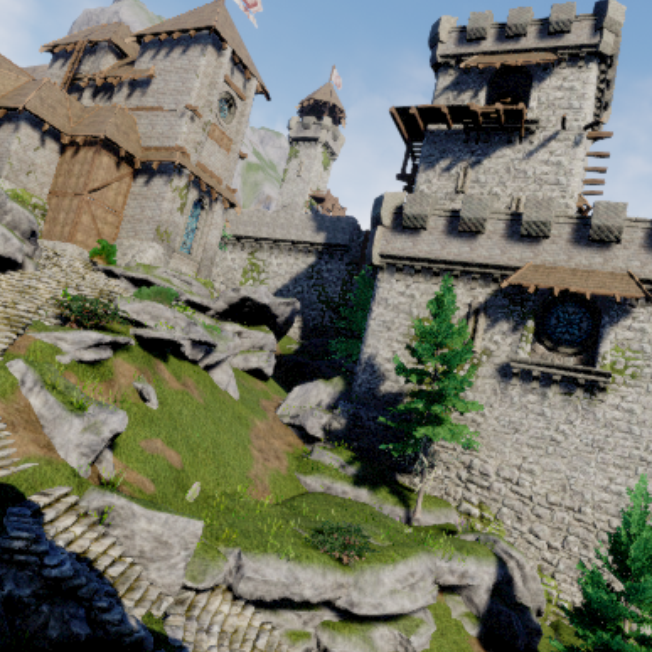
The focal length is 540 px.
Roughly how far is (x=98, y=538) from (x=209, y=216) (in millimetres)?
26390

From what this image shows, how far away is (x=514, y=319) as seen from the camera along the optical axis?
26.1 m

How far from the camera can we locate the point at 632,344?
78.6 ft

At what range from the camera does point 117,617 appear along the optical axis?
10.4 metres

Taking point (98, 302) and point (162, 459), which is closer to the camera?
point (162, 459)

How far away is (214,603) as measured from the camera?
46.8ft

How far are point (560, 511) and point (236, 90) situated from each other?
3175 centimetres

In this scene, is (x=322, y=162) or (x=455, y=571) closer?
(x=455, y=571)

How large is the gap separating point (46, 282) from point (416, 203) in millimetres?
18116

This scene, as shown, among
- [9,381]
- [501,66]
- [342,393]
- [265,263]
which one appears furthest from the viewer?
[265,263]

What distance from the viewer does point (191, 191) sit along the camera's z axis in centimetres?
3414

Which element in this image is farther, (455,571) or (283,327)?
(283,327)

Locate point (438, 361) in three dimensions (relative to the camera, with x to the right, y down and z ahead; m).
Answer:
(4.81, 1.48, 23.18)

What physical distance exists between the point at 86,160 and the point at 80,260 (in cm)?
657

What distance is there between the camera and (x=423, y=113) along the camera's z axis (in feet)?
115

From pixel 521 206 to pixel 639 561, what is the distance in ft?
72.8

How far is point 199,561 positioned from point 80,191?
24.0 meters

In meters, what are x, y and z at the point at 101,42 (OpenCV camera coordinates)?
(-15.89, -20.09, 37.66)

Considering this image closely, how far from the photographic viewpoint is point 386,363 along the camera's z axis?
28166 millimetres

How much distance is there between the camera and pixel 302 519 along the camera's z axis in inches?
769

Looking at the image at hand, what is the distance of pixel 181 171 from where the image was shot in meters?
33.0

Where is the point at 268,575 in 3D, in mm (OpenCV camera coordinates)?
(-1624, 6980, 15242)

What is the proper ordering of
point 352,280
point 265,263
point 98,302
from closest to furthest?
point 98,302
point 352,280
point 265,263
